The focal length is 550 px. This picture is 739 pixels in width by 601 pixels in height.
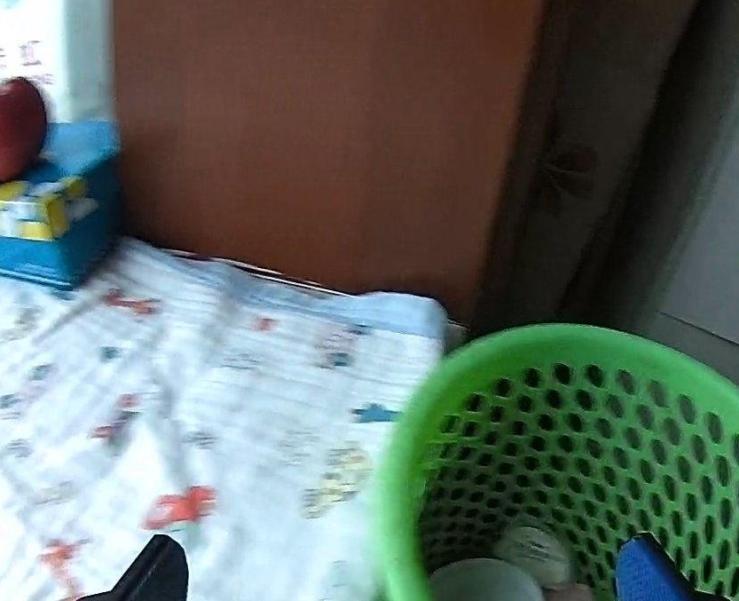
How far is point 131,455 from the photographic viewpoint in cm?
28.0

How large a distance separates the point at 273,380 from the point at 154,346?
0.309ft

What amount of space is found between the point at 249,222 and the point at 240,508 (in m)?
0.221

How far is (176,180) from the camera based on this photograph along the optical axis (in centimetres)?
40.1

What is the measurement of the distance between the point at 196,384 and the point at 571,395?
239 millimetres

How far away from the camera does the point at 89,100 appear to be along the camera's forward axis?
85.0cm

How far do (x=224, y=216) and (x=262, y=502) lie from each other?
231mm

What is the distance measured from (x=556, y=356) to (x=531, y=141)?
13.7cm

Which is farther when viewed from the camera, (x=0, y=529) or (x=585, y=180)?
(x=585, y=180)

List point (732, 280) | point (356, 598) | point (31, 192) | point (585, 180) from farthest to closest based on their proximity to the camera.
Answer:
1. point (585, 180)
2. point (732, 280)
3. point (31, 192)
4. point (356, 598)

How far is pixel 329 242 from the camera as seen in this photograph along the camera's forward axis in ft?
1.289

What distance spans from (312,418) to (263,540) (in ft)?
0.269

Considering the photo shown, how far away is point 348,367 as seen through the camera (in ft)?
1.114

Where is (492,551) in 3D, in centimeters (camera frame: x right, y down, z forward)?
(9.2, 18.7, 37.1)

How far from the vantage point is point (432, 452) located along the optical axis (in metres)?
0.270

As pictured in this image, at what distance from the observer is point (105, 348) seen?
352mm

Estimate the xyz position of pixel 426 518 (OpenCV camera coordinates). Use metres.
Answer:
(0.034, 0.132, 0.312)

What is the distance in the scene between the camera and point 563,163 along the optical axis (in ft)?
1.994

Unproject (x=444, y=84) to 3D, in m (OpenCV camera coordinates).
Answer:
(0.042, -0.129, 0.306)

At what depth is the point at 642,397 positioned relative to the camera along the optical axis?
32.4 centimetres

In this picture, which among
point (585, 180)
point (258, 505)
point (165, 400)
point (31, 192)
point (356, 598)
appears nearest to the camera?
point (356, 598)

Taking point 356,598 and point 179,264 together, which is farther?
point 179,264

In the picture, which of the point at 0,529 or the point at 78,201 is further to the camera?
the point at 78,201
